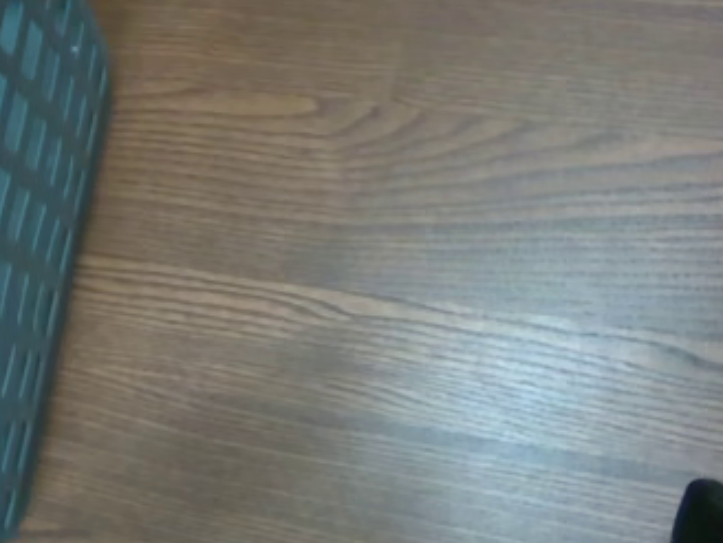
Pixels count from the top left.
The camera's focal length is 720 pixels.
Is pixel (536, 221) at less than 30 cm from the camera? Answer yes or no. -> no
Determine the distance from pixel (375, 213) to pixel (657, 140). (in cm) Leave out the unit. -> 17.5
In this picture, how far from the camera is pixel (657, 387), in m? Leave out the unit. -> 0.415
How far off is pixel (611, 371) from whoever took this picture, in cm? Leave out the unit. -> 41.8
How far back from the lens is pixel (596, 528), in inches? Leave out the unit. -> 15.7
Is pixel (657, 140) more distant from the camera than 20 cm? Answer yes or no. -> yes
